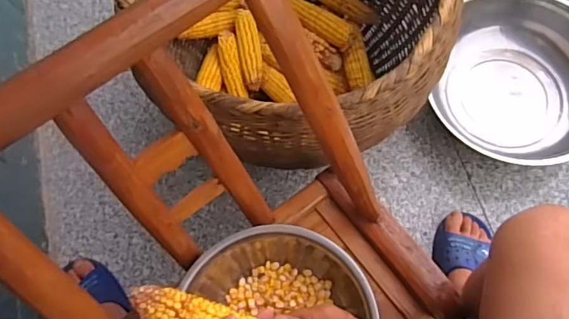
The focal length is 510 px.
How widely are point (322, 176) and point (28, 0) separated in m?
0.94

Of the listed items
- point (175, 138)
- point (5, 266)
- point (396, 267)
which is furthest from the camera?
point (396, 267)

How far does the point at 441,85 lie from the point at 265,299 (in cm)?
64.4

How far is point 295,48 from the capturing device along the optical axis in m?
0.47

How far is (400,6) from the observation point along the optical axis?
991mm

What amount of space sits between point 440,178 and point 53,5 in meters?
0.97

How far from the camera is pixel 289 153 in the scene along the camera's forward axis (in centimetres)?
70.9

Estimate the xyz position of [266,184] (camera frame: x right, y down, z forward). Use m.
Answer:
(-0.034, 0.050, 1.011)

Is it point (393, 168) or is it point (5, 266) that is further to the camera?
point (393, 168)

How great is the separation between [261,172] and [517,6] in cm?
61.0

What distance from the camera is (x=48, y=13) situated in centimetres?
120.6

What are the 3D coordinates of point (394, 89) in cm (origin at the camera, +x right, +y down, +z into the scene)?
(14.7, -9.3, 66.8)

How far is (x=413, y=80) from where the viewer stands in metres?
0.68

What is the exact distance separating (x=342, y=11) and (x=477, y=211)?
1.574ft

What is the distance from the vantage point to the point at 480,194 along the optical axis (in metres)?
0.97

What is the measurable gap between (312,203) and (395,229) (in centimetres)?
11.4

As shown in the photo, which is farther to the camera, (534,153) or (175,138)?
(534,153)

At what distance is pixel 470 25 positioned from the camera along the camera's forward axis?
40.91 inches

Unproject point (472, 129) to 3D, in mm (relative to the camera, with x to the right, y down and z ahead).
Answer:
(386, -61, 1027)

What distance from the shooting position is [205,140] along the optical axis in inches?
19.17

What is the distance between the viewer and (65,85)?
377mm

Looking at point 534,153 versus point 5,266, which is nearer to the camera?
point 5,266

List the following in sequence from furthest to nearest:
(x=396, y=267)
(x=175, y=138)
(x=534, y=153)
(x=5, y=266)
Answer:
(x=534, y=153), (x=396, y=267), (x=175, y=138), (x=5, y=266)
